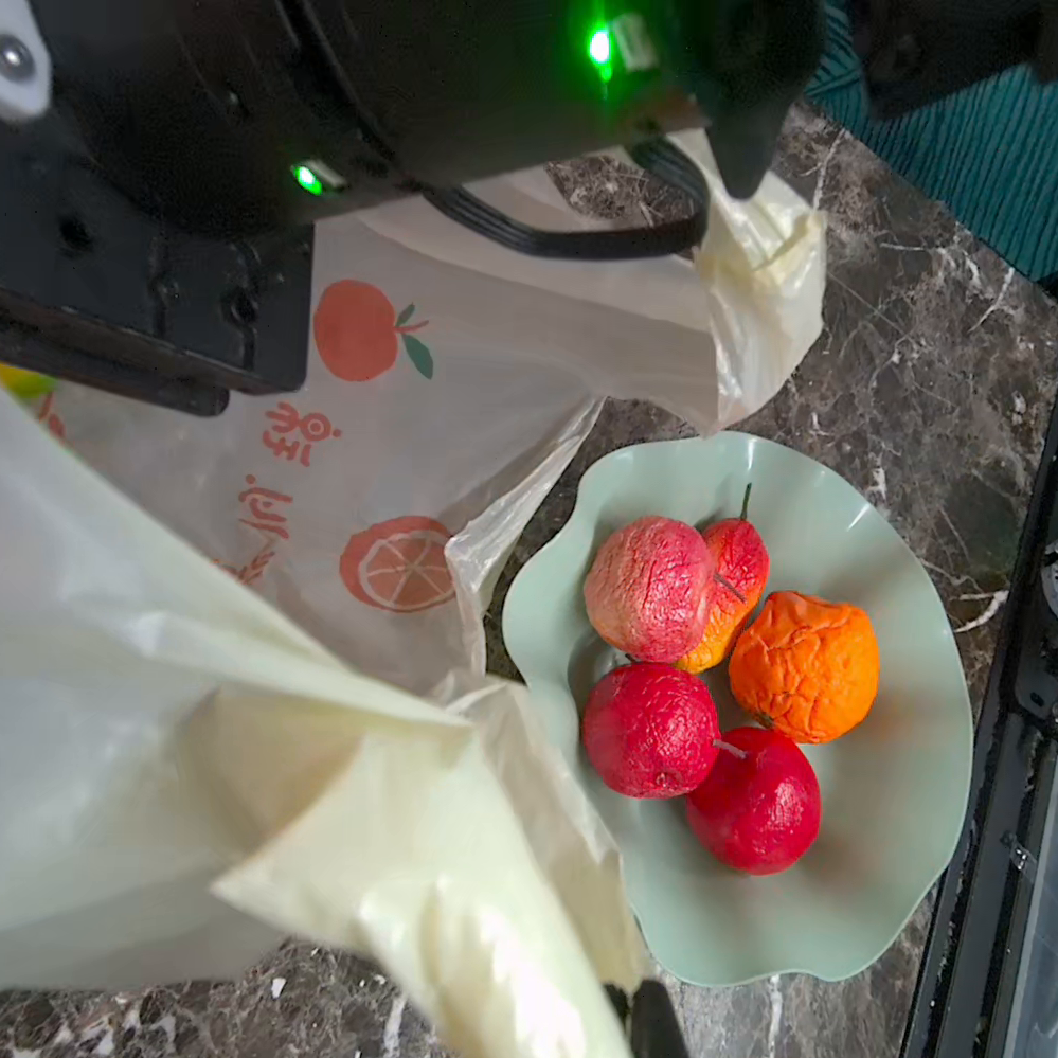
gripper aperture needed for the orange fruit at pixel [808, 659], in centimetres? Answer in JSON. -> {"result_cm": 6.7}
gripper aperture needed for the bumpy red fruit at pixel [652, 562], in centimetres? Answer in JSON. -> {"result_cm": 5.0}
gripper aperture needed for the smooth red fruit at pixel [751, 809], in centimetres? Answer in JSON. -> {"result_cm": 5.0}
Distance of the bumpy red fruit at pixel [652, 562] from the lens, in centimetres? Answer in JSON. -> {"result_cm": 28.4}
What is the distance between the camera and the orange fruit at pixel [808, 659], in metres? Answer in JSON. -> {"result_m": 0.317}
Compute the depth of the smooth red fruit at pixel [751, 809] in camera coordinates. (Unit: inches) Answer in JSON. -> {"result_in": 11.7}
